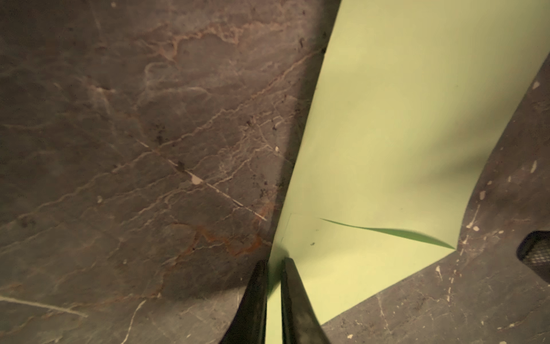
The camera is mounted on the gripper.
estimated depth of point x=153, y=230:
82 mm
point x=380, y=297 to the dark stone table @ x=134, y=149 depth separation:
39 mm
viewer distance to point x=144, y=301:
88 mm
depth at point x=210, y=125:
77 mm
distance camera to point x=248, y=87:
77 mm
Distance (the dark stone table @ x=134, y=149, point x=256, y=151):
47 mm
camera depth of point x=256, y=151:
83 mm
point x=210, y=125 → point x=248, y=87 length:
21 mm
